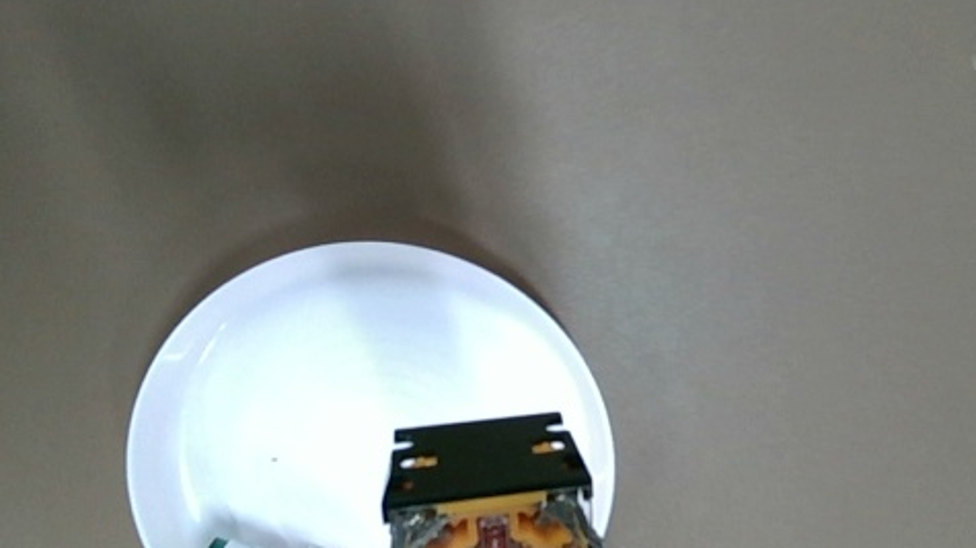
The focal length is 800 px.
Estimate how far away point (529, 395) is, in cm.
31.6
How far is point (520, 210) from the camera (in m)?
0.308
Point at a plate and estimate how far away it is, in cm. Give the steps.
Pixel: (278, 393)
Opposite edges: (133, 506), (575, 344)
Apparent size = sqrt((575 - 133)^2 + (506 - 344)^2) = 471 px
Physical size: about 18.0 cm
Depth = focal length * physical size / apparent size = 800 * 18.0 / 471 = 30.6 cm
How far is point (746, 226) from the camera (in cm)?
31.7
